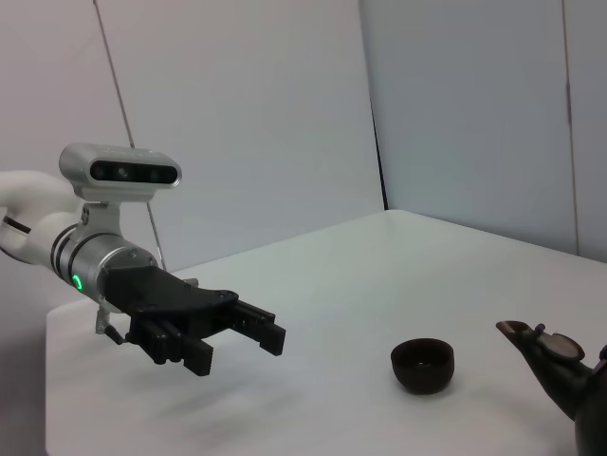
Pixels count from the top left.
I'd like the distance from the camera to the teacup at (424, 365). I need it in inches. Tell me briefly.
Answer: The estimated depth of the teacup at (424, 365) from the camera is 19.1 inches.
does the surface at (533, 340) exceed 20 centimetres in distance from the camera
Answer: Yes.
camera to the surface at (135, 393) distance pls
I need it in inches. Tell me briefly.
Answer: The surface at (135, 393) appears at a camera distance of 21.5 inches.
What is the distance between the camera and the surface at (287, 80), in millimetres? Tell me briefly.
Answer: Relative to the camera, the surface at (287, 80) sits at a depth of 907 millimetres.
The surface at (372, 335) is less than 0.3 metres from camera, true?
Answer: No.
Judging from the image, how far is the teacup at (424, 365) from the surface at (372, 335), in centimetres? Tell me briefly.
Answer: Measured in 3D, the distance from the teacup at (424, 365) to the surface at (372, 335) is 9.8 centimetres.
